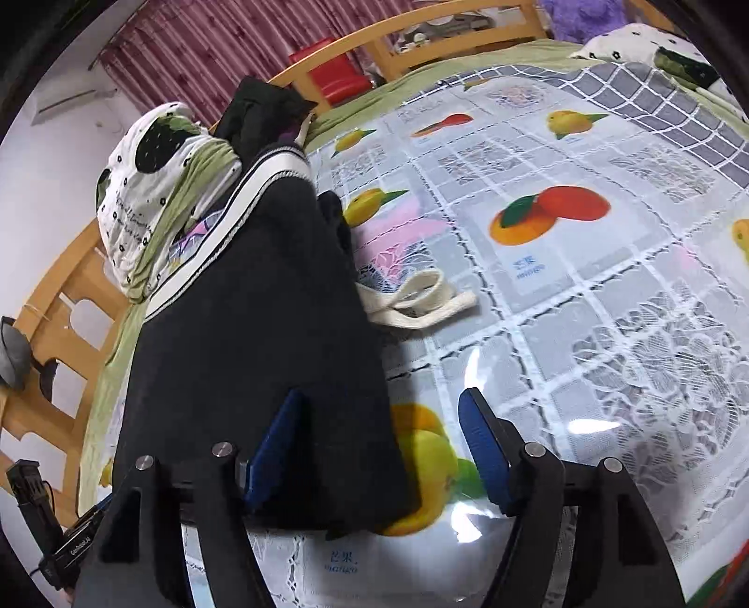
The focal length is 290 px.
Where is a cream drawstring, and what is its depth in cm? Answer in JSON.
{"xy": [416, 300], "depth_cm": 14.8}
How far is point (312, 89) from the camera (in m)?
0.739
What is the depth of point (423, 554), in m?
0.084
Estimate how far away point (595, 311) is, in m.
0.105
